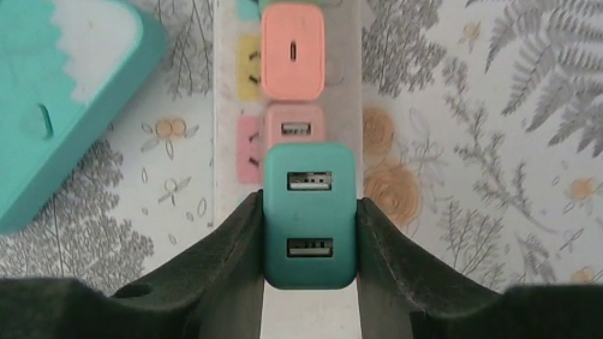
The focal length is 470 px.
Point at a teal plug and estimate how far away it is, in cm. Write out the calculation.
Pixel: (310, 192)
Edge pixels: (309, 143), (309, 289)
Size in pixels = 289 - 143 = 146 px
True size: about 4.0 cm
Distance = focal length * true size / size in pixels = 470 * 4.0 / 146 = 12.9 cm
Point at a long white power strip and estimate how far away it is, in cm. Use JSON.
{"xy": [299, 319], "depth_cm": 24.1}
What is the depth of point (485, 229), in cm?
29.3
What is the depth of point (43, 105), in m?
0.215
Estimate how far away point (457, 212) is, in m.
0.290
